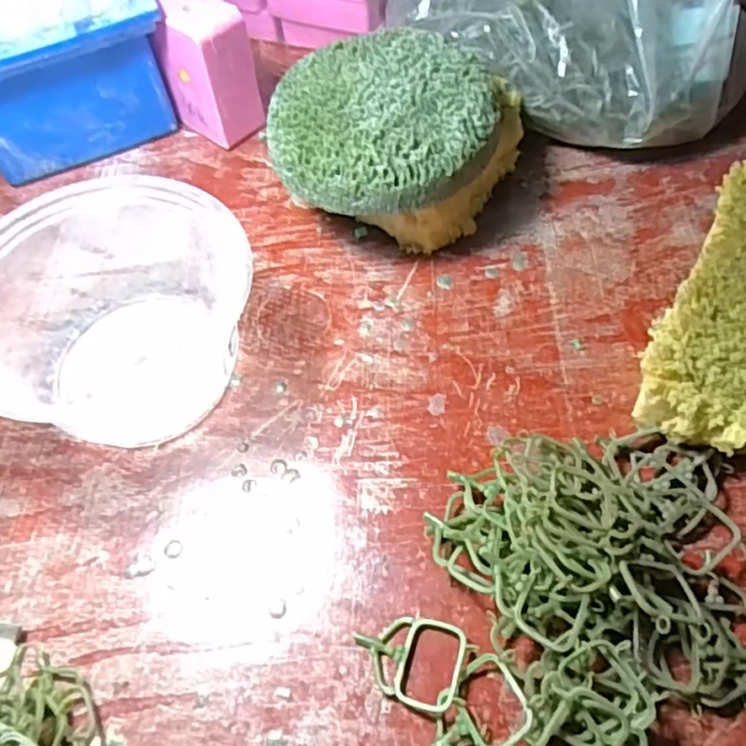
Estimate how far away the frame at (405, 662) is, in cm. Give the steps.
Endpoints: (354, 636), (466, 636)
True span ≈ 3.8 cm
Span in pixels = 466 − 354 = 112 px
Focal length ≈ 650 px
Depth = focal length × true span / span in pixels = 650 × 3.8 / 112 = 22.1 cm
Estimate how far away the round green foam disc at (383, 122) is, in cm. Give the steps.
Endpoints: (265, 123), (499, 122)
True span ≈ 10.7 cm
Span in pixels = √((499 − 265)² + (123 − 122)²) = 234 px
Depth = focal length × true span / span in pixels = 650 × 10.7 / 234 = 29.7 cm
